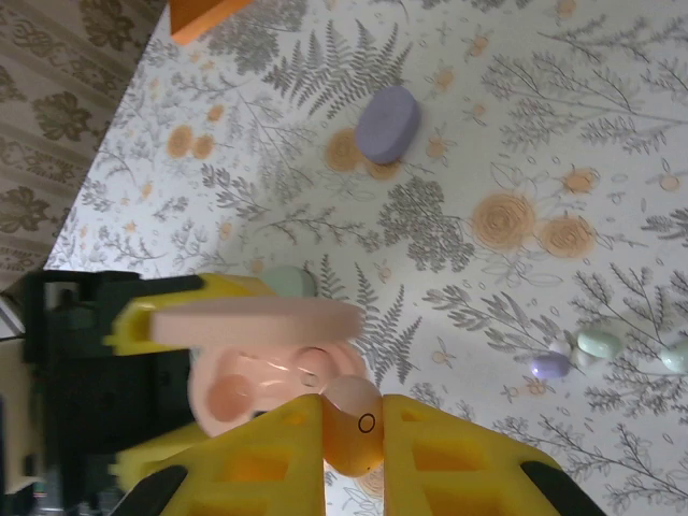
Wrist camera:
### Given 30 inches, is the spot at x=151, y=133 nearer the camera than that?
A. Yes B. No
A.

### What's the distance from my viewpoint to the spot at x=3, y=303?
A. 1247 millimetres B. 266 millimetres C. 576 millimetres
C.

